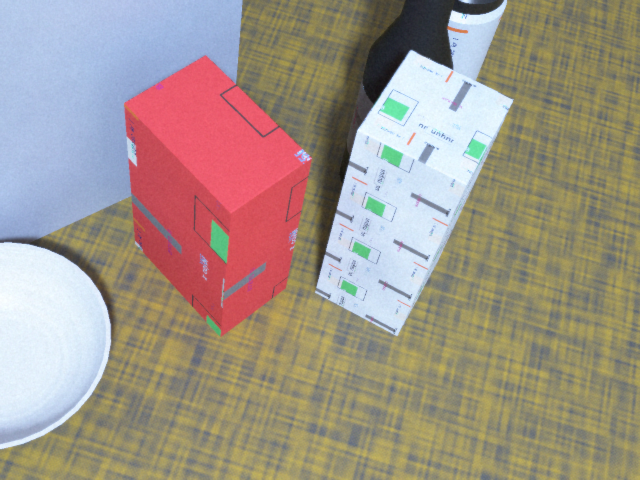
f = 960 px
### how far away is the box seen at [214, 192] from the spot at [408, 251]
Tell me briefly.
Close to 14 centimetres.

### I wonder if the spot at [628, 361] is further away from the camera than the box seen at [214, 192]. Yes or no?
Yes

### From where the camera is, is the spot at [449, 75] the more distant one compared to the spot at [156, 237]? Yes or no?
No

### how far the spot at [204, 58] from the spot at [364, 78]
Answer in a sentence.
It comes to 13 centimetres.

### How far into the scene is the spot at [204, 58], counting from the camera? Tell me briefly.
Roughly 60 centimetres from the viewpoint.

### I want to know how far the spot at [174, 265] is from the camera. Tell me briefly.
Somewhere near 68 centimetres.

### What distance is there between the spot at [449, 75] and the spot at [174, 265]? Answer in a sentence.
I'd say 24 centimetres.

